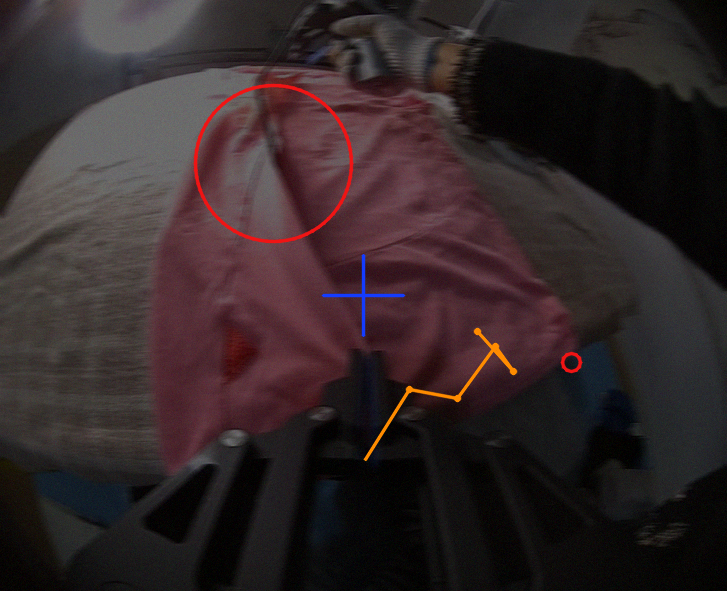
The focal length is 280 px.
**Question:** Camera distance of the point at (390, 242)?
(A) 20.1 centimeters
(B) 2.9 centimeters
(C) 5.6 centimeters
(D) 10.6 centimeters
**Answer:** A

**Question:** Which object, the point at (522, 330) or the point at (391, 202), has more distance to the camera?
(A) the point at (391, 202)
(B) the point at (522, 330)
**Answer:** A

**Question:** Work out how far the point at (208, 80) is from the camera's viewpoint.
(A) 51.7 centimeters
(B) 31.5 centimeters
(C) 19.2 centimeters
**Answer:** B

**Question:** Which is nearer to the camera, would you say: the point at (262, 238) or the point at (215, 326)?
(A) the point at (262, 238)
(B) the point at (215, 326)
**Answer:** B

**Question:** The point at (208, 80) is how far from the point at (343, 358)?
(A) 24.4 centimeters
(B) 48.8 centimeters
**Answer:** B

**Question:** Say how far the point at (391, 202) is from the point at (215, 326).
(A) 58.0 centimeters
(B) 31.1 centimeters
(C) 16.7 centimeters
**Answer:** C

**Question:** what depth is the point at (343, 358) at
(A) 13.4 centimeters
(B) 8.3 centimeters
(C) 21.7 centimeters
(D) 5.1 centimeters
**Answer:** A

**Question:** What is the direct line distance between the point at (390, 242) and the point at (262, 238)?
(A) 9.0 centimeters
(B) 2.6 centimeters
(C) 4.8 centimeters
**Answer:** A

